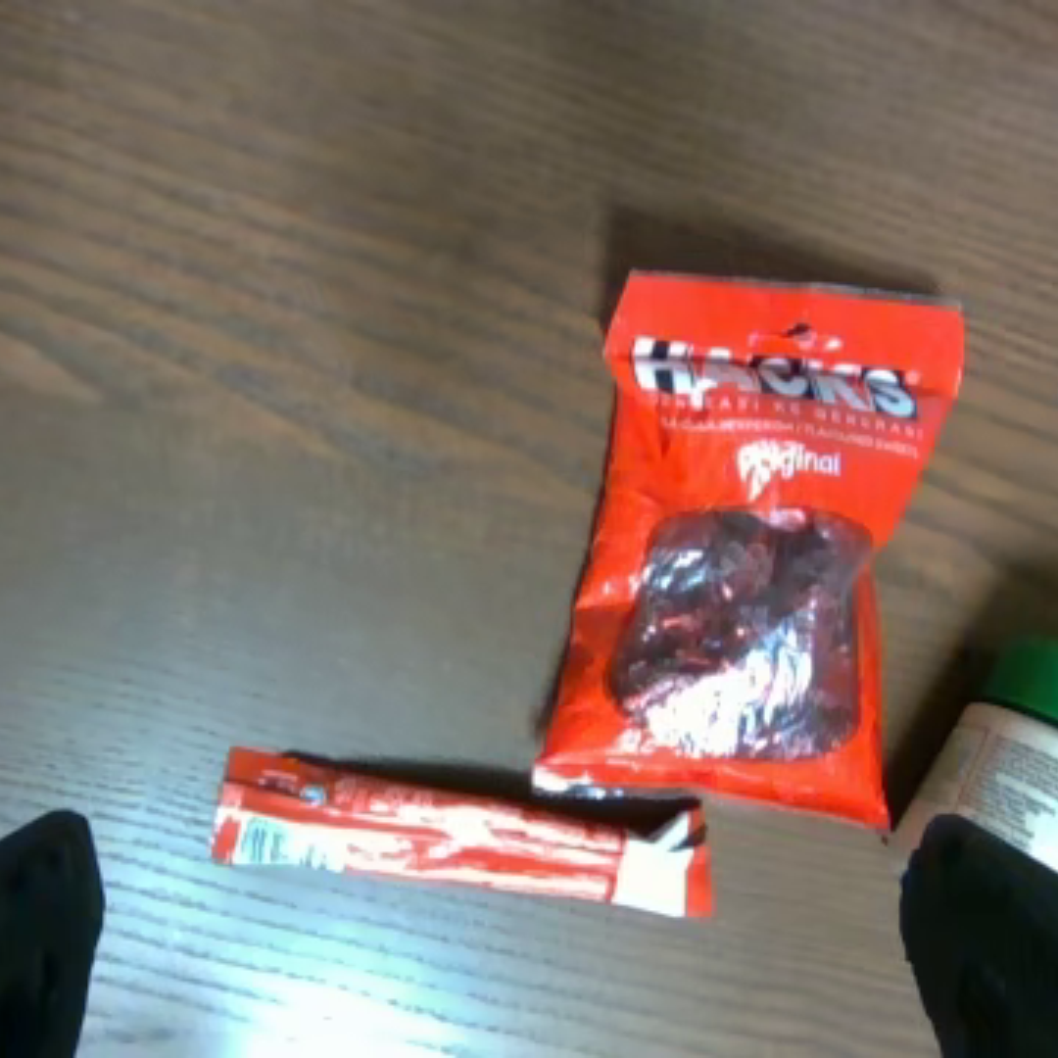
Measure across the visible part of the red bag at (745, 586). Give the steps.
Physical size ≈ 15.1 cm
Opposite edges: (712, 790), (795, 285)
Size in pixels = sqrt((795 - 712)^2 + (790 - 285)^2) = 512 px
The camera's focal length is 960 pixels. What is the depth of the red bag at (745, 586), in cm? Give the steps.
Depth = focal length * physical size / size in pixels = 960 * 15.1 / 512 = 28.3 cm
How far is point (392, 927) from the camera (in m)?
0.297
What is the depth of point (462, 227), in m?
0.296
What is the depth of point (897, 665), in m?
0.319
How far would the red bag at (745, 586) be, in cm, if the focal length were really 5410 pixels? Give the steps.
Depth = focal length * physical size / size in pixels = 5410 * 15.1 / 512 = 159.6 cm
